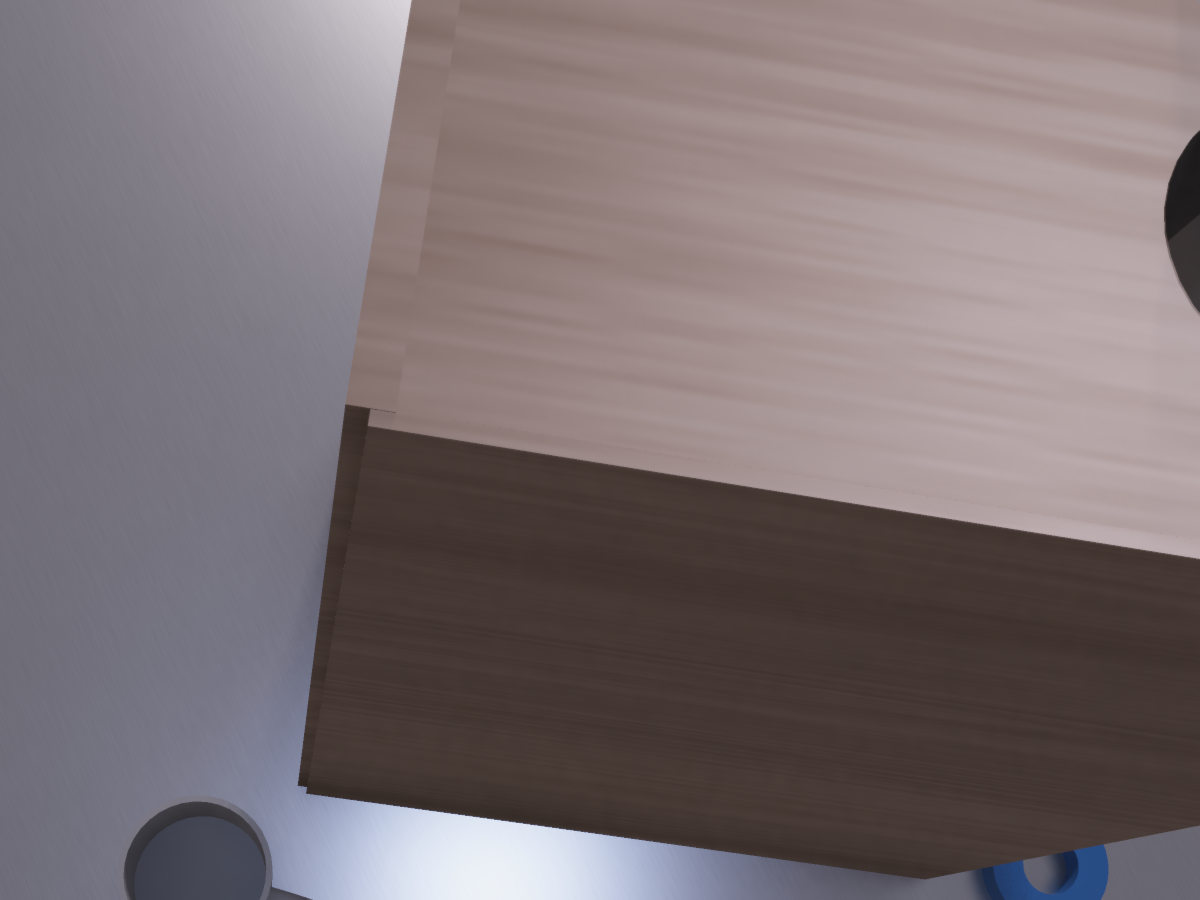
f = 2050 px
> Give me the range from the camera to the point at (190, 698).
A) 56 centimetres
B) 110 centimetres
B
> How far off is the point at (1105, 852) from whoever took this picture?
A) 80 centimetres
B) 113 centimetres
B
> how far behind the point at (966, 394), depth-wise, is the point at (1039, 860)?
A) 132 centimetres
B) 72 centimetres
B
